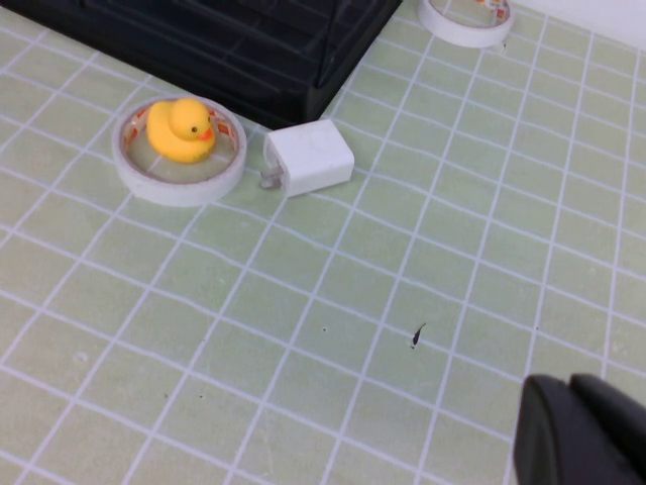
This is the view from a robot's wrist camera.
<question>farther from camera: the spot at [643, 423] or the spot at [366, 381]?</question>
<answer>spot at [366, 381]</answer>
<question>From where this photo was taken, how far away is the spot at [361, 143], in cm? Just the number.</question>
<answer>48.6</answer>
<question>what is distance of the spot at [460, 215] to the camera
Answer in cm. Just the number.</question>
<answer>46.1</answer>
<question>camera to the spot at [554, 411] distance pls
Answer in cm. Just the number.</question>
<answer>9.9</answer>
<question>Camera-to-spot at [352, 169] range, in cm? Just the number.</question>
<answer>44.9</answer>
<question>Does the spot at [560, 412] lie beyond 16 centimeters of the camera?</question>
<answer>No</answer>
<question>Roughly how far is the spot at [366, 381] from the spot at [361, 143] in the actual scene, in cm? Just the number.</question>
<answer>19.8</answer>
